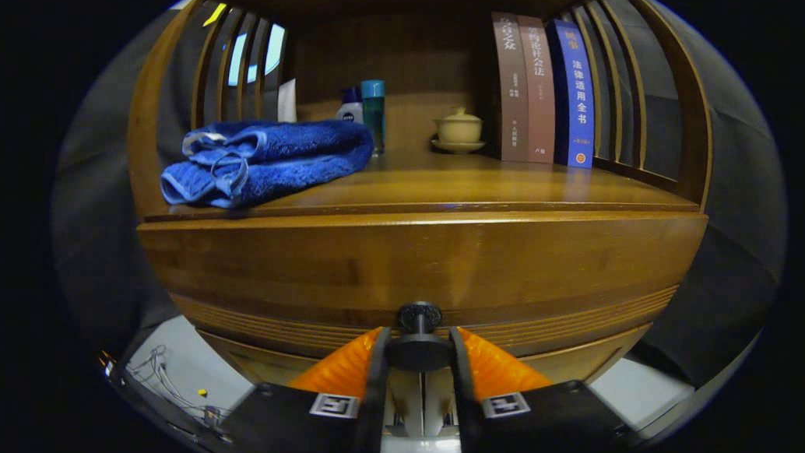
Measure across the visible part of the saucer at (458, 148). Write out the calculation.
True size: about 7.0 cm
Opposite edges: (433, 145), (480, 148)
Size in pixels = sqrt((480 - 433)^2 + (148 - 145)^2) = 47 px
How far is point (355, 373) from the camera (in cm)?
8.9
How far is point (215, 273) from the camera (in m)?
0.135
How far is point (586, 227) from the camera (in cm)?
11.9
